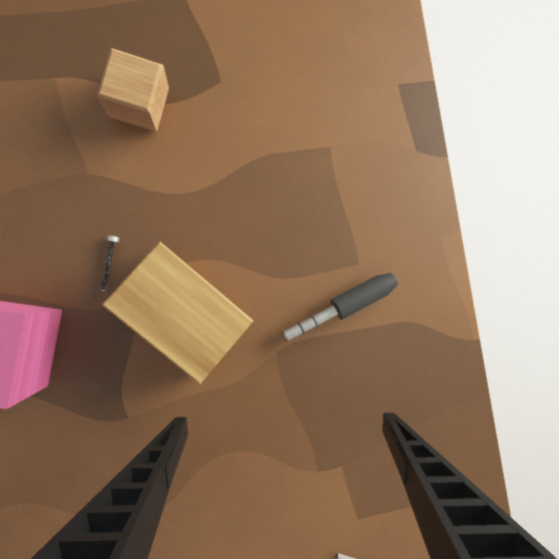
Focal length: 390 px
(1) Determine the lateral and vertical displacement of the end effector required to align it with the point at (190, 10) in the gripper frame.
A) 4.7 centimetres right, then 17.4 centimetres up B) 4.7 centimetres left, then 17.4 centimetres up C) 4.7 centimetres right, then 17.4 centimetres down D) 4.7 centimetres left, then 17.4 centimetres down
Solution: B
(2) Determine the lateral and vertical displacement of the end effector required to align it with the bolt in the gripper frame.
A) 8.2 centimetres right, then 5.6 centimetres up B) 8.2 centimetres left, then 5.6 centimetres down C) 8.2 centimetres left, then 5.6 centimetres up D) 8.2 centimetres right, then 5.6 centimetres down
Solution: C
(3) Determine the lateral and vertical displacement of the end effector required to align it with the cube near (133, 90) in the gripper frame.
A) 6.5 centimetres right, then 13.0 centimetres up B) 6.5 centimetres left, then 13.0 centimetres down C) 6.5 centimetres left, then 13.0 centimetres up D) 6.5 centimetres right, then 13.0 centimetres down
Solution: C
(4) Determine the lateral and vertical displacement of the end effector required to align it with the block near (178, 312) in the gripper frame.
A) 4.5 centimetres left, then 3.9 centimetres down B) 4.5 centimetres left, then 3.9 centimetres up C) 4.5 centimetres right, then 3.9 centimetres down D) 4.5 centimetres right, then 3.9 centimetres up
Solution: B
(5) Determine the lateral and vertical displacement of the end effector required to align it with the plug in the gripper frame.
A) 3.0 centimetres left, then 3.3 centimetres up B) 3.0 centimetres right, then 3.3 centimetres up C) 3.0 centimetres right, then 3.3 centimetres down D) 3.0 centimetres left, then 3.3 centimetres down
Solution: B
(6) Determine the lateral and vertical displacement of the end effector required to align it with the point at (342, 529) in the gripper frame.
A) 3.0 centimetres right, then 8.1 centimetres down B) 3.0 centimetres right, then 8.1 centimetres up C) 3.0 centimetres left, then 8.1 centimetres down D) 3.0 centimetres left, then 8.1 centimetres up
Solution: A
(7) Measured only along the gripper's pointing direction, how far away from the fingertips is the block near (178, 312)?
A) 8.1 centimetres B) 4.1 centimetres C) 2.1 centimetres
Solution: C
(8) Which way must you shift to be aligned with the point at (411, 201): left or right?
A) right B) left
Solution: A
